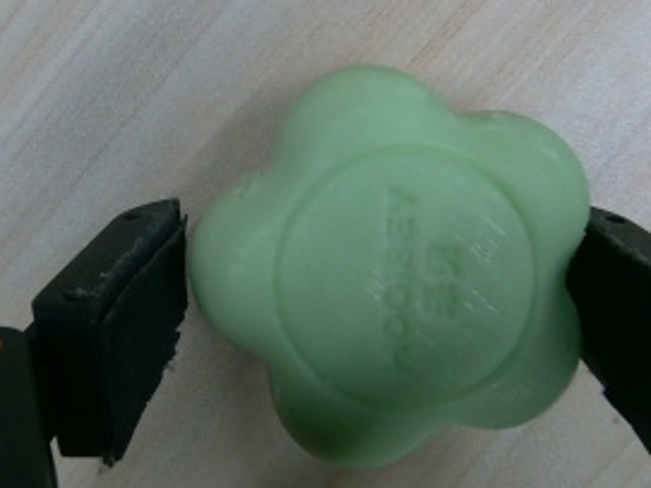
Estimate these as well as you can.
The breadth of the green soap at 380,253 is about 5.4 cm.
